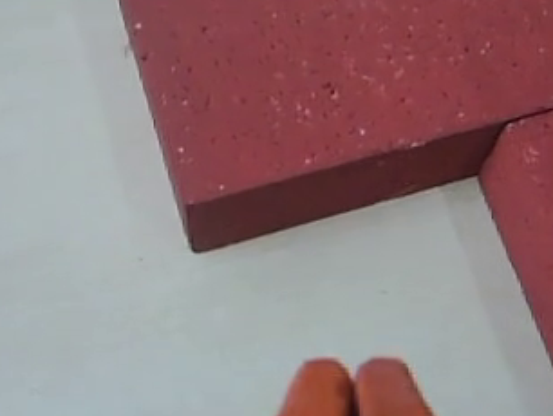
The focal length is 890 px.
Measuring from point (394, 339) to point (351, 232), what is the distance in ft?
0.157

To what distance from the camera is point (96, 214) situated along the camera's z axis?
1.206 feet

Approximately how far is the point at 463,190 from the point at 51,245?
0.171 meters

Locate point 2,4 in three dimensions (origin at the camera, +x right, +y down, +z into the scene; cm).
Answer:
(-12.1, -9.0, 40.5)

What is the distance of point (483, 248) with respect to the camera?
1.203 ft

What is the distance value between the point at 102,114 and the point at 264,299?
0.351 feet

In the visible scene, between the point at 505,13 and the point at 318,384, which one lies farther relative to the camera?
the point at 505,13

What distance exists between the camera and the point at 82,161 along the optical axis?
0.377 m

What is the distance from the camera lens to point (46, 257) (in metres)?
0.360

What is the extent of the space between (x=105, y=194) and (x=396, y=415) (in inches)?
11.32

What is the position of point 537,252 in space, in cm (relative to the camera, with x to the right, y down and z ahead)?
(9.9, 1.7, 33.2)

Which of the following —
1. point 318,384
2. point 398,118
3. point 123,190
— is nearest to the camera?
point 318,384

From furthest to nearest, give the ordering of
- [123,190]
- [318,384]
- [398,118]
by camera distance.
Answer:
[123,190] > [398,118] > [318,384]

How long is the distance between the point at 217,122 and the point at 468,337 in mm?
131

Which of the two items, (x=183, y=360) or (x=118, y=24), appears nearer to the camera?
(x=183, y=360)

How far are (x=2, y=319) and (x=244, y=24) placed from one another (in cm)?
14.6

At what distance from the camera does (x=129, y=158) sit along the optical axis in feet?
1.240

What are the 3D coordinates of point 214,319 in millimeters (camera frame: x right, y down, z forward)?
(-24, 44, 352)

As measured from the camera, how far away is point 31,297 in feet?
1.160

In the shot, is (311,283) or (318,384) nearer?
(318,384)

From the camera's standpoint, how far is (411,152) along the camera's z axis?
0.334 metres

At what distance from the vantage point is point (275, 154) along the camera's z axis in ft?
1.067

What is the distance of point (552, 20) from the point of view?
13.87 inches
